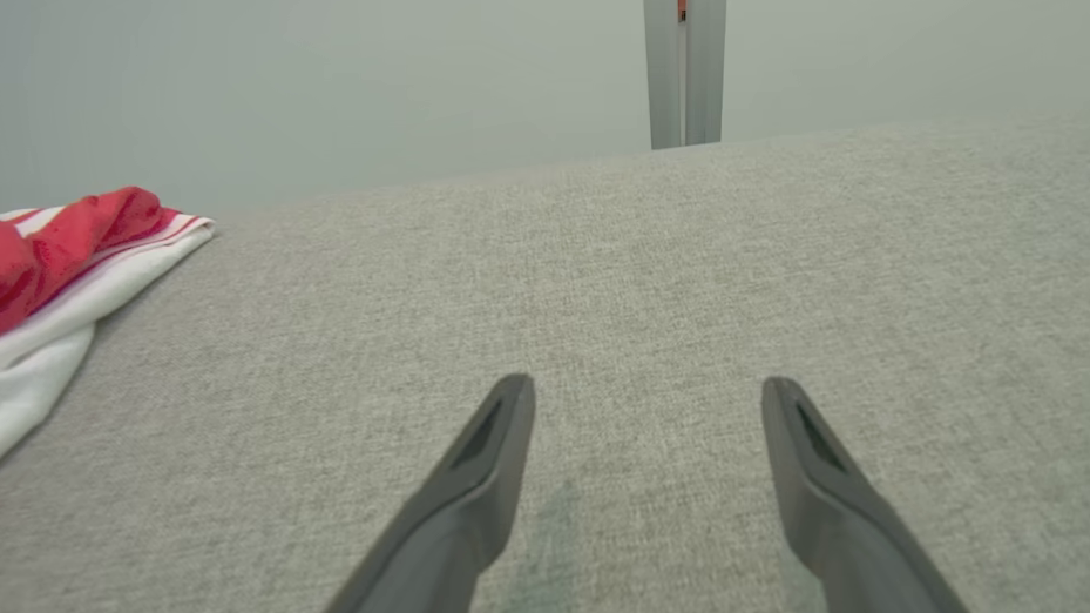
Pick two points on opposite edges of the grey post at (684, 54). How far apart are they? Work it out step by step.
True span: about 7.6 cm
Edge pixels: (645, 54), (723, 54)
Apparent span = 723 - 645 = 78 px
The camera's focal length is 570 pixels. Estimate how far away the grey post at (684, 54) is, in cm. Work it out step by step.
Distance = focal length * true span / apparent span = 570 * 7.6 / 78 = 55.5 cm
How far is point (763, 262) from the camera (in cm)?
18.1
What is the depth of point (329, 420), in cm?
14.1
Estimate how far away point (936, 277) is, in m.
0.17
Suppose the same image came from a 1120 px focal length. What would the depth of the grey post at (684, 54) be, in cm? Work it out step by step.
Distance = focal length * true span / apparent span = 1120 * 7.6 / 78 = 109.1 cm
